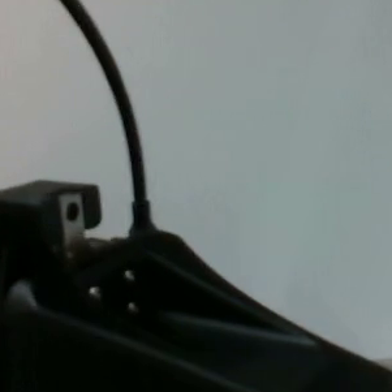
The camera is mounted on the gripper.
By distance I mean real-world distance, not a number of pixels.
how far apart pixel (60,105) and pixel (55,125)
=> about 1.7cm
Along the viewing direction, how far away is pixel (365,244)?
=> about 57.2cm
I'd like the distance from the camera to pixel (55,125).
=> about 64.5cm
